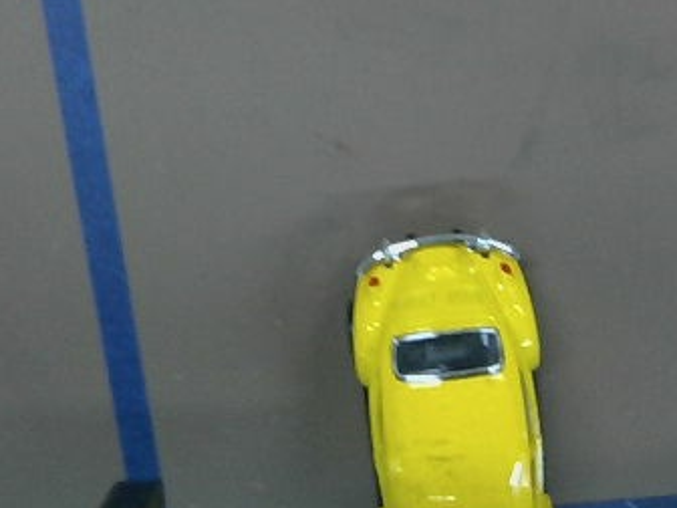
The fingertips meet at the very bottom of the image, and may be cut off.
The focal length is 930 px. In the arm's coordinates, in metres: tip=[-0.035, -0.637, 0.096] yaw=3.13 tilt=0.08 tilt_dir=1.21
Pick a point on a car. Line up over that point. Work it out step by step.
Car: at (440, 317)
Where the gripper would land: (434, 366)
Gap right in the picture ≈ 0.002 m
Gap up in the picture ≈ 0.009 m
Picture right, in the arm's axes = (cos(yaw), sin(yaw)) = (cos(3.13), sin(3.13)) = (-1.000, 0.012)
Picture up, in the arm's axes = (-sin(yaw), cos(yaw)) = (-0.012, -1.000)
Move = gap right · picture right + gap up · picture up = 0.002 · (-1.000, 0.012) + 0.009 · (-0.012, -1.000) = (-0.002, -0.009) m
Goal = tip + move = (-0.035, -0.637) + (-0.002, -0.009) = (-0.037, -0.646) m
Distance to move = √((-0.002)² + (-0.009)²) = 0.009 m
Lined up before the move (within 0.02 m)? 0.009 < 0.02, so yes
